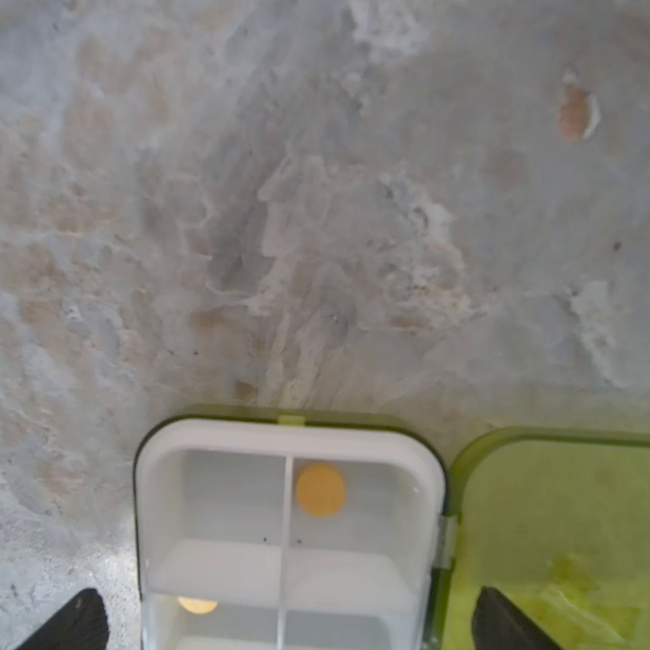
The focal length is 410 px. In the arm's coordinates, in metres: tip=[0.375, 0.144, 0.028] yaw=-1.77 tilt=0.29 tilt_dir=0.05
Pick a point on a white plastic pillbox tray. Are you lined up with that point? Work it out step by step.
White plastic pillbox tray: pixel (306, 643)
Going straight down, the gripper lands at: (289, 566)
Gap right in the image ≈ 0.005 m
Gap up in the image ≈ -0.023 m
Image right, in the arm's axes = (cos(yaw), sin(yaw)) = (cos(-1.77), sin(-1.77)) = (-0.198, -0.980)
Image up, in the arm's axes = (-sin(yaw), cos(yaw)) = (0.980, -0.198)
Move = gap right * image right + gap up * image up = 0.005 * (-0.198, -0.980) + (-0.023) * (0.980, -0.198) = (-0.024, 0.000) m
Target = tip + move = (0.375, 0.144) + (-0.024, 0.000) = (0.351, 0.144) m
Distance to move = sqrt((-0.024)^2 + 0.000^2) = 0.024 m
Lined up (within 0.02 m)? 0.024 >= 0.02, so no
